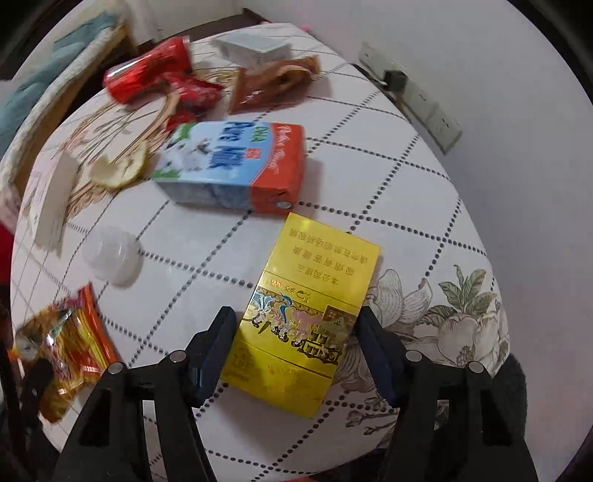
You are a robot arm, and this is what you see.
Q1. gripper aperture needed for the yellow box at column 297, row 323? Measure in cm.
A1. About 4.9 cm, judging by the image.

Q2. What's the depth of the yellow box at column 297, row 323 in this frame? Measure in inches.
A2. I'd say 4.0 in.

